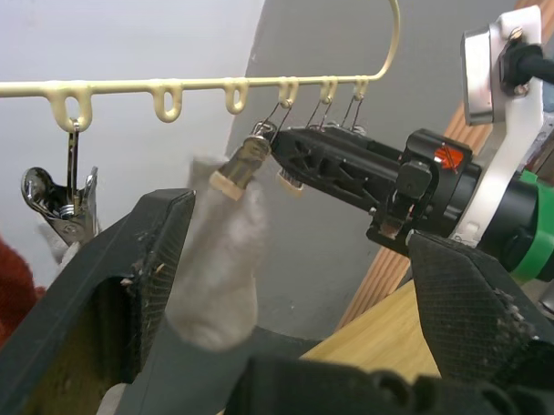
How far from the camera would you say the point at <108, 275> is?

About 6.3 centimeters

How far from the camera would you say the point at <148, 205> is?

About 8.3 centimeters

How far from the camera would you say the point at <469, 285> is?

About 7.6 centimeters

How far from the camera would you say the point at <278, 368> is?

About 5.4 centimeters

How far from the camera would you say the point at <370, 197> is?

About 16.3 centimeters

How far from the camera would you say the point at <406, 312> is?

About 49.6 centimeters

